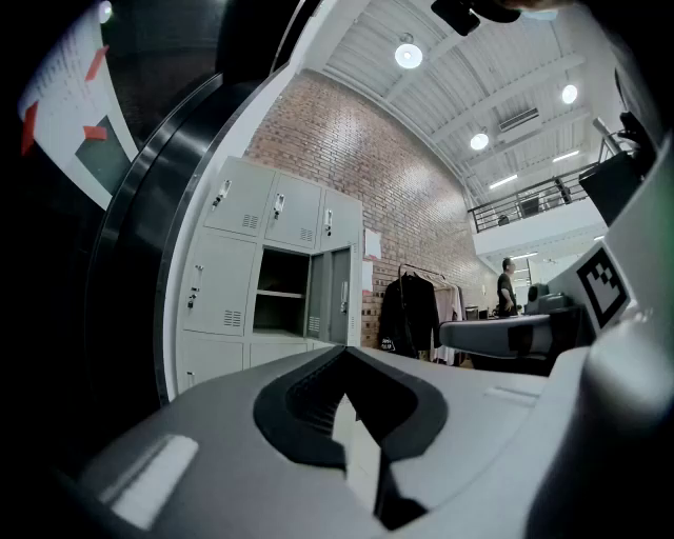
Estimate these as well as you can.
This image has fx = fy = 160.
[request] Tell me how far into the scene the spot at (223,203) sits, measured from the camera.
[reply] about 626 mm
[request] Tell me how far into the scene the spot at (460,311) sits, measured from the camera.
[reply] about 1541 mm
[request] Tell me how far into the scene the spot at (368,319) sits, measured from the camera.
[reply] about 1414 mm
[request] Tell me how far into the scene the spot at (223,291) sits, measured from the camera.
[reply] about 575 mm
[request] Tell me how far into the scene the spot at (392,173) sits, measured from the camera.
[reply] about 2168 mm
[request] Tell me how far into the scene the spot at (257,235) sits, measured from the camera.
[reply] about 691 mm
